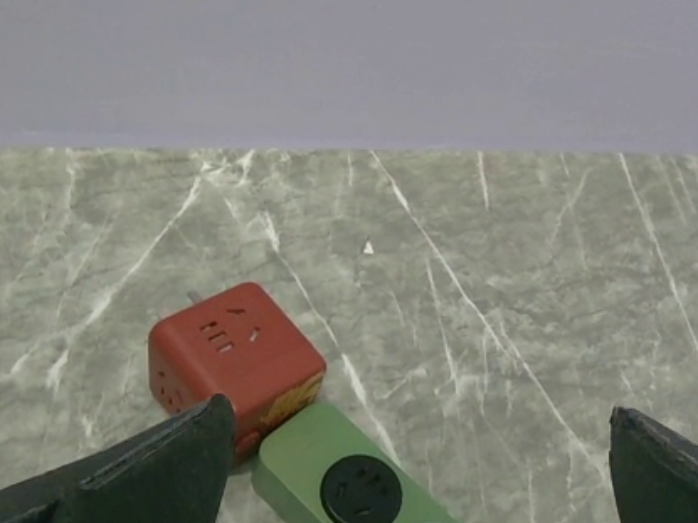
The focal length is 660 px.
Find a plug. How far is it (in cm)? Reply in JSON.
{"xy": [232, 345], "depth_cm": 28.1}
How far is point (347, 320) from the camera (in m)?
0.382
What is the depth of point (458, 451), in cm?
35.7
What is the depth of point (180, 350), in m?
0.273
